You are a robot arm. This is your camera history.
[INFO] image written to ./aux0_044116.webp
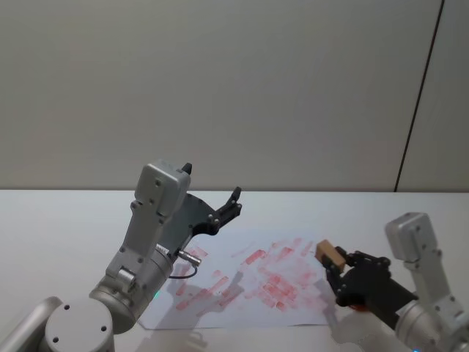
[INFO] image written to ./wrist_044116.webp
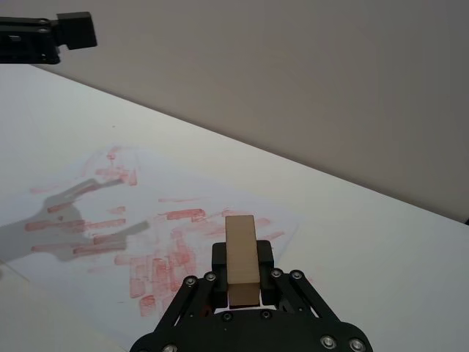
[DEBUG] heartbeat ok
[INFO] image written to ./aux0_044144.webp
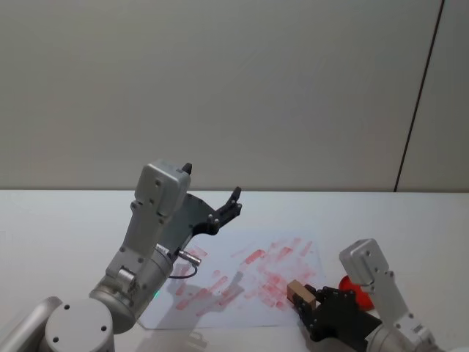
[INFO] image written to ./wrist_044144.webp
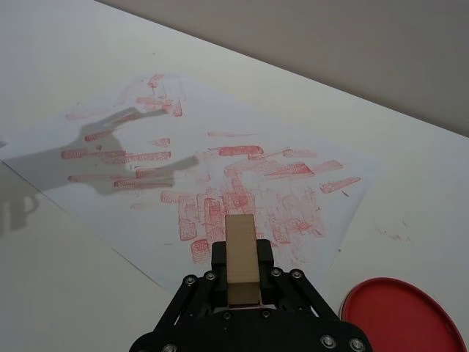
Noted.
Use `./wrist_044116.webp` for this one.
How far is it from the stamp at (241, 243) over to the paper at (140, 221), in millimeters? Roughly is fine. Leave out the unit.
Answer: 181
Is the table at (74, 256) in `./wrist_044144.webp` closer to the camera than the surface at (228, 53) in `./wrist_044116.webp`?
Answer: yes
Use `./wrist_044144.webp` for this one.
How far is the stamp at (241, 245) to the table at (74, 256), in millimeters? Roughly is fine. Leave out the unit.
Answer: 116
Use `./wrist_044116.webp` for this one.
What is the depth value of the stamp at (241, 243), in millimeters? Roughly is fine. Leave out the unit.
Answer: 158
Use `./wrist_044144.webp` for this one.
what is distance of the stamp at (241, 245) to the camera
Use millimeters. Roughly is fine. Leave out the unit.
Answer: 157
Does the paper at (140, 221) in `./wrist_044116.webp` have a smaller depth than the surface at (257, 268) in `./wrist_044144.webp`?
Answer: no
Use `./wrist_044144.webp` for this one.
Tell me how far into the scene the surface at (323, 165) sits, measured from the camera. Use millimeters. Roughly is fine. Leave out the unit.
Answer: 264
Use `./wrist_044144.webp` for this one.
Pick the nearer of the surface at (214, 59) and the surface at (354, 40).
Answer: surface at (354, 40)
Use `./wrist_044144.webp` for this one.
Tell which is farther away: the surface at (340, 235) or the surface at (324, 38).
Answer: surface at (324, 38)
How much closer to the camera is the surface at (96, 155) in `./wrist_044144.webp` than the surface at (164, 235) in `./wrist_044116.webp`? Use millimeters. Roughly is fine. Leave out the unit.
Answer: 39
